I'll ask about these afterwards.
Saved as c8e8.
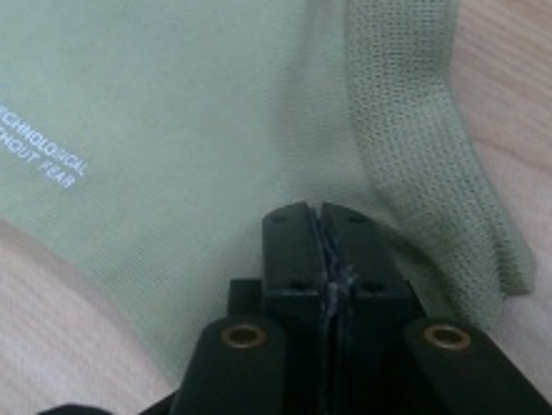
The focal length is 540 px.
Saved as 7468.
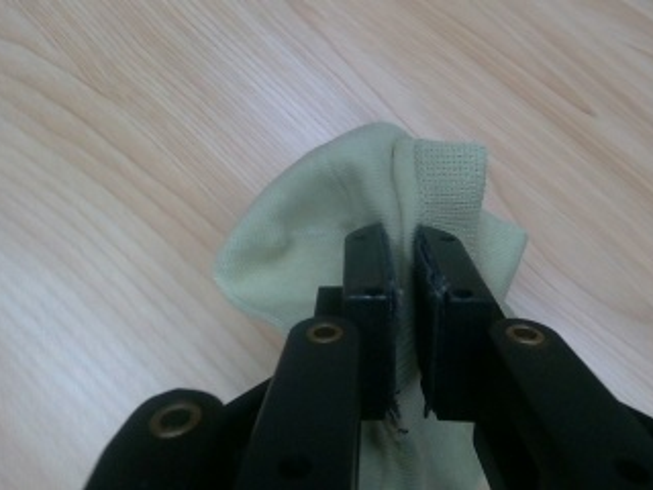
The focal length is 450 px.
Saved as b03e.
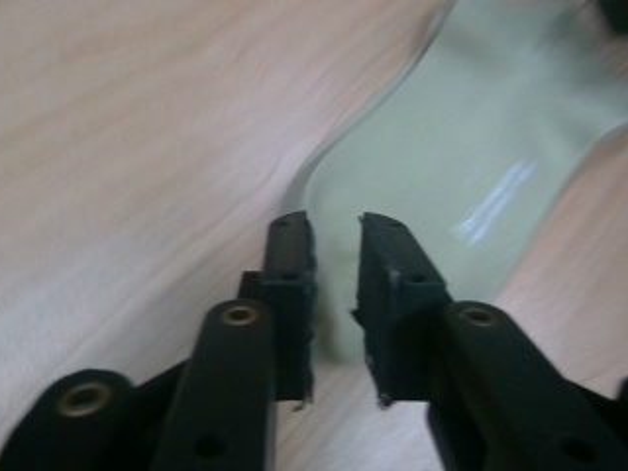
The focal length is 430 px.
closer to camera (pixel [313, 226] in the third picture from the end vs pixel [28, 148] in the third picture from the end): Pixel [313, 226] in the third picture from the end
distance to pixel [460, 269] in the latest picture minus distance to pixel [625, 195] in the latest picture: -3.0 cm
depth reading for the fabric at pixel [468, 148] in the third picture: 16.7 cm
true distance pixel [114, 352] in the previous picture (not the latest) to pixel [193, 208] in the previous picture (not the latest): 6.0 cm
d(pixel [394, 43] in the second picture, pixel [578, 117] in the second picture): 9.2 cm
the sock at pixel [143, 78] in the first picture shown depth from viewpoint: 12.7 cm
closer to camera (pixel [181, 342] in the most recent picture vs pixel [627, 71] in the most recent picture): Pixel [181, 342] in the most recent picture
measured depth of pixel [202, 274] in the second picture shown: 17.3 cm
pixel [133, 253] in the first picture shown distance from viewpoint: 11.8 cm
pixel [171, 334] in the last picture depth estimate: 13.2 cm
